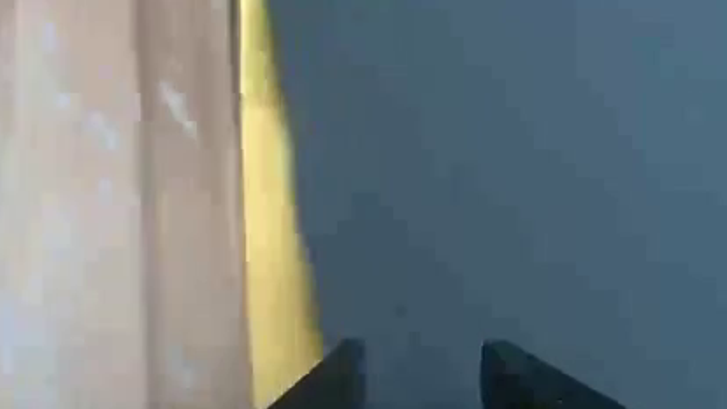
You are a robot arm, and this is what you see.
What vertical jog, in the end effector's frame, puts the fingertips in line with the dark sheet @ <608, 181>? Up 2.4 cm.
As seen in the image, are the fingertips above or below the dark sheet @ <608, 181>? Below.
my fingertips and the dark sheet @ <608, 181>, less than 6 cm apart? No.
